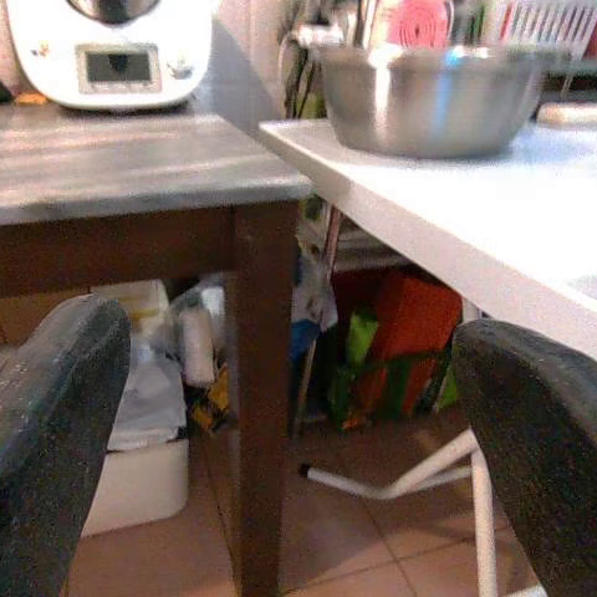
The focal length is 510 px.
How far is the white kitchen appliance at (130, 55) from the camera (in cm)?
73.2
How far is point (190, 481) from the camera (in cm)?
105.5
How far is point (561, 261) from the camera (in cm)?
31.4
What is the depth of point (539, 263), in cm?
31.1
